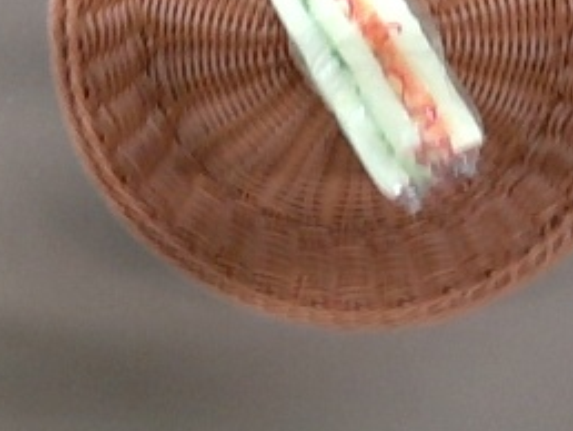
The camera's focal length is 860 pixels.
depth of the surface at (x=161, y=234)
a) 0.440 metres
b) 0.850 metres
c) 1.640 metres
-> a
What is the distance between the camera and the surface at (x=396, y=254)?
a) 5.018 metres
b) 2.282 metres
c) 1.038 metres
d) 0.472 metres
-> d
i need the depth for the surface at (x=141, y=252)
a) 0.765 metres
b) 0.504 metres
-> b
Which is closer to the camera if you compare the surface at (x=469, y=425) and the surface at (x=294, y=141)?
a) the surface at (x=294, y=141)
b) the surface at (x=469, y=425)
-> a
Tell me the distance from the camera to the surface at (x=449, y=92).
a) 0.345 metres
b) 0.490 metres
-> a
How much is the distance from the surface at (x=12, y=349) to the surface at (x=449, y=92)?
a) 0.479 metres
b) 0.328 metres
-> b
